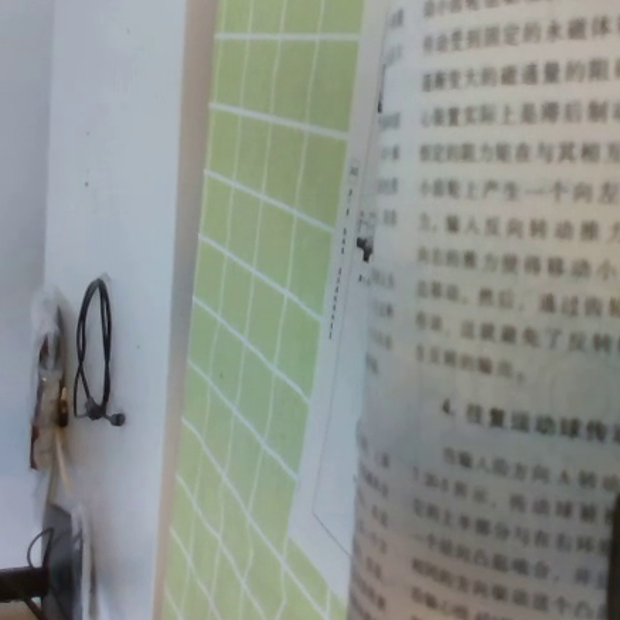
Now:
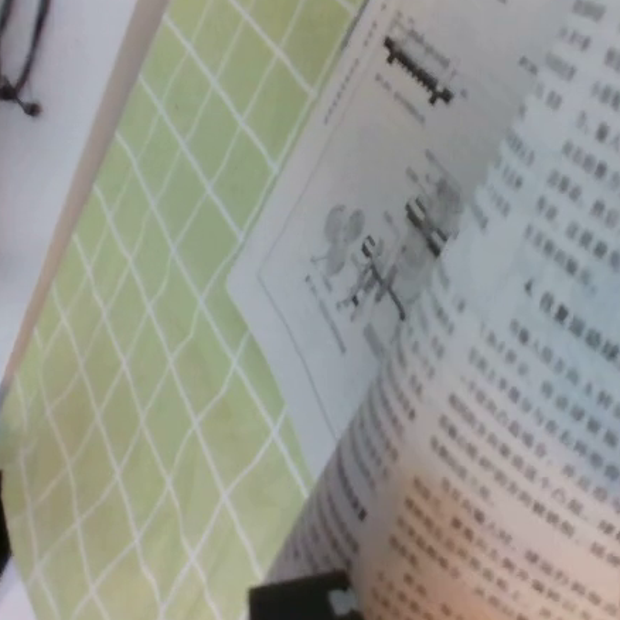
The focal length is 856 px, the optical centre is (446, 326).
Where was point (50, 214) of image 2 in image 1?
[150, 514]
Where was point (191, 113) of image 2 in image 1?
[233, 377]
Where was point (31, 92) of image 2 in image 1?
[115, 404]
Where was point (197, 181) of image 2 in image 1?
[252, 440]
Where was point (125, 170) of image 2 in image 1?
[196, 451]
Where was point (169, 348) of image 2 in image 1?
out of view
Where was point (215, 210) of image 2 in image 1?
[273, 463]
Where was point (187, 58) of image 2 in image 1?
[219, 327]
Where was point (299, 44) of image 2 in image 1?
[301, 278]
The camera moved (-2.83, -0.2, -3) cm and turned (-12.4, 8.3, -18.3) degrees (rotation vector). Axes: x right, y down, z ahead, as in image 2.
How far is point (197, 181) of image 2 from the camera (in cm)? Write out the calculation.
Match in image 1: (252, 440)
Lens distortion: small
With the camera's turn undone = (252, 440) rotated by (12.4, -8.3, 18.3) degrees = (120, 167)
Shift in x = 120 − 197 = -77 px
Pixels from centre = 120 − 446 = -326 px
Depth = (focal length × move right − pixels from centre × move ahead) / shift = (856 × (-2.83) − (-326) × (-3)) / (-77) = (-2422.48 − 978) / (-77) = -3400.48 / (-77) = 44.2 cm
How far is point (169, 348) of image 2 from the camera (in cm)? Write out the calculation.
Match in image 1: out of view, so can't triangulate
Depth by eye ≈ 44.6 cm
